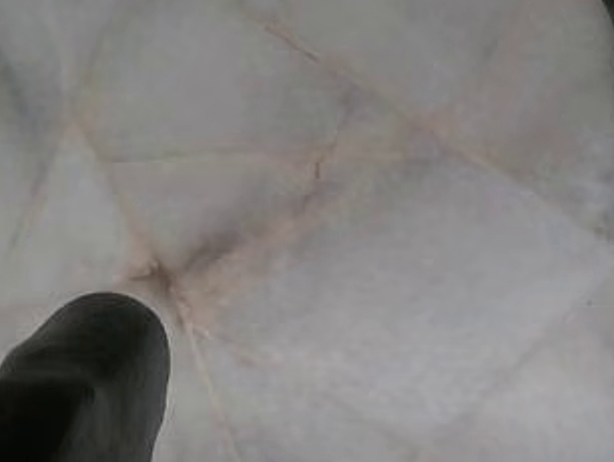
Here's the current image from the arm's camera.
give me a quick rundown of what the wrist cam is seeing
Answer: The view is mostly a pale grey, marble-like surface crossed by thin tan and orange-brown veins, with a darker smudge along one of them. A dark rounded shape, probably a gripper finger, pokes in at one edge. The picture is rather soft and low in detail.
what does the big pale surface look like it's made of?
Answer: Marble or marble-look tile
Please give distance of the spot at pixel column 460, row 1 from the pale tiled floor at column 388, row 272.
Answer: around 20.1cm
Guess how far the spot at pixel column 293, row 9 is from the lens.
Answer: around 58.7cm
the spot at pixel column 229, row 85 further than 110cm from cam
Answer: no
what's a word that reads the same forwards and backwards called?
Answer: It's called a palindrome.
What's the depth to the pale tiled floor at column 388, row 272?
Answer: around 61.7cm
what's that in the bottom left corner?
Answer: A dark rounded tip, likely a gripper finger
